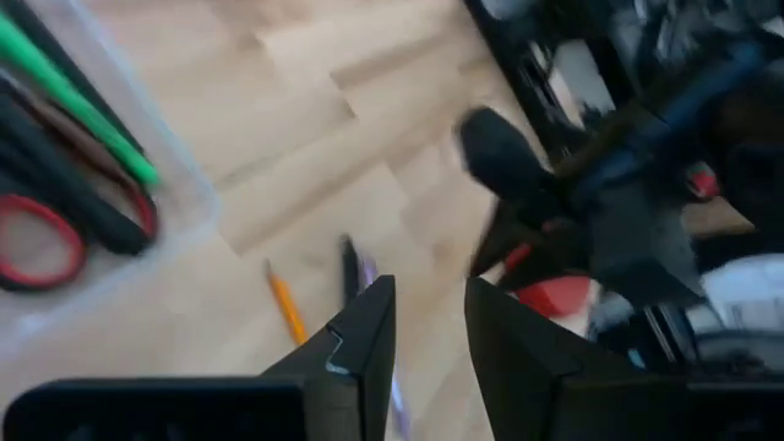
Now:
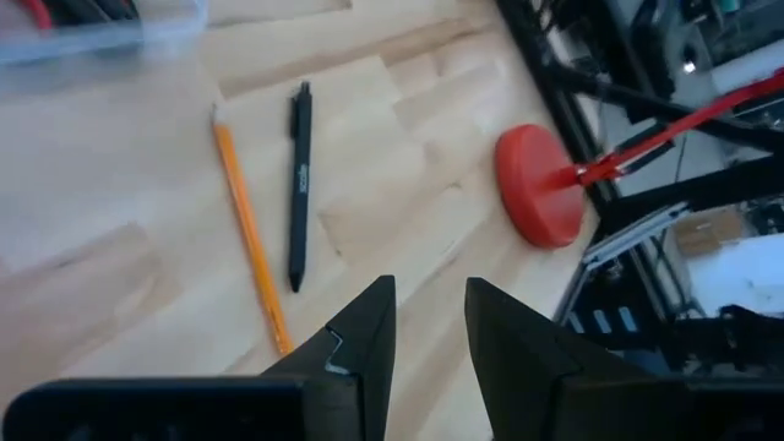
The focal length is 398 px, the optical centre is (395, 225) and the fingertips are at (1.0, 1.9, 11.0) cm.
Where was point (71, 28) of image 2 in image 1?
[127, 259]
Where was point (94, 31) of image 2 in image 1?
[144, 257]
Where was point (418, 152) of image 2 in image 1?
[426, 255]
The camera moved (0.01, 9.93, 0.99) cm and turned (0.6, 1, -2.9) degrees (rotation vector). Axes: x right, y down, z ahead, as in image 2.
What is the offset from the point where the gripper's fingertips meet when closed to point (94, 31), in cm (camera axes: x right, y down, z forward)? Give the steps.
Same point in image 1: (144, 257)
Lens distortion: small
With the camera's turn undone = (144, 257) rotated by (-0.6, -1, 2.9) degrees = (133, 249)
Parallax in y = 249 − 31 = 218 px
Pixels from centre = 249 − 225 = 24 px
Depth = (focal length × move down − pixels from centre × move ahead) / parallax = (398 × 9.93 − 24 × 0.99) / 218 = (3952.14 − 23.76) / 218 = 3928.38 / 218 = 18.0 cm
Right of the camera ≈ -13.8 cm
Down from the camera ≈ -8.9 cm
From the fingertips = (right, down, depth) − fingertips = (-13.8, -8.9, 18.0) − (1.0, 1.9, 11.0) = (-14.8, -10.8, 7.0) cm
Is that point where the fingertips would close? no
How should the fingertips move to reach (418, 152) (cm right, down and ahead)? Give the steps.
Same point in image 1: (426, 255)
Lens distortion: small
With the camera's turn undone = (426, 255) rotated by (-0.6, -1, 2.9) degrees = (417, 261)
Parallax in y = 261 − 152 = 109 px
Pixels from centre = 261 − 225 = 36 px
Depth = (focal length × move down − pixels from centre × move ahead) / parallax = (398 × 9.93 − 36 × 0.99) / 109 = (3952.14 − 35.64) / 109 = 3916.5 / 109 = 35.9 cm
Right of the camera = (x − centre x) × depth / focal length = (418 − 395) × 35.9 / 398 = 2.1 cm
Down from the camera = (y − centre y) × depth / focal length = (152 − 225) × 35.9 / 398 = -6.6 cm
From the fingertips = (right, down, depth) − fingertips = (2.1, -6.6, 35.9) − (1.0, 1.9, 11.0) = (1.1, -8.5, 24.9) cm
Is that point where the fingertips would close? no
